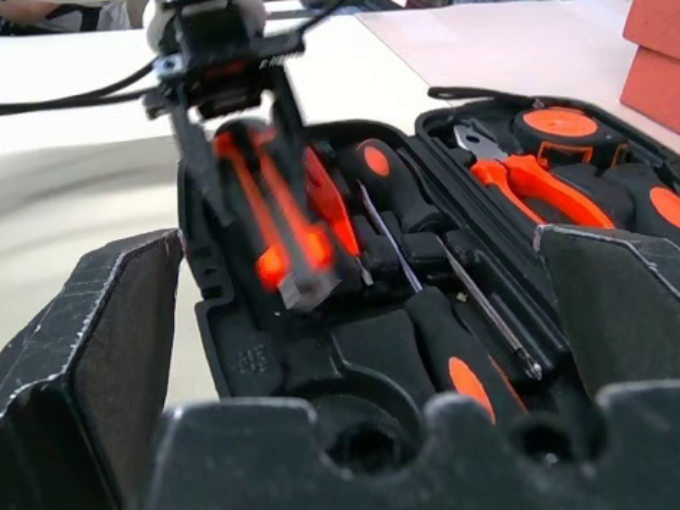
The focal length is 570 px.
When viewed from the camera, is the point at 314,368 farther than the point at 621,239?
Yes

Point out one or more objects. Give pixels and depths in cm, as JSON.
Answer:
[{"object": "knife", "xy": [275, 232], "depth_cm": 23.7}, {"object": "case", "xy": [260, 355], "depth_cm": 22.6}]

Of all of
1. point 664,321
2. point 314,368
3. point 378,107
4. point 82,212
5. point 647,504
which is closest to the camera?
point 647,504

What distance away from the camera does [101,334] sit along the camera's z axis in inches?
2.54

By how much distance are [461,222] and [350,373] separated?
0.113 metres

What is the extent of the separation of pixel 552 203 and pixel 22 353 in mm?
293

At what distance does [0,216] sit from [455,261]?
10.30 inches

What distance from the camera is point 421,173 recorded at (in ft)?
1.089

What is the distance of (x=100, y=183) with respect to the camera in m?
0.356

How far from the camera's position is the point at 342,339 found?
0.236 metres

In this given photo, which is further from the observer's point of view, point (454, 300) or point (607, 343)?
point (454, 300)

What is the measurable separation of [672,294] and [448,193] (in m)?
0.243

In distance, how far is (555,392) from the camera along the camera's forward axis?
0.231 m

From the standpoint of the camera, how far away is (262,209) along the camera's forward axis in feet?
0.798

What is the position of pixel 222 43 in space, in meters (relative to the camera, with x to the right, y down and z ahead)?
(-0.050, -0.091, 0.237)

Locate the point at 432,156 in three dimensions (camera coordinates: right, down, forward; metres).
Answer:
(0.056, -0.060, 0.339)

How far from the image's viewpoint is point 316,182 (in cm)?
28.7

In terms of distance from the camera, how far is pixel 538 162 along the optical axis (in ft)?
1.119
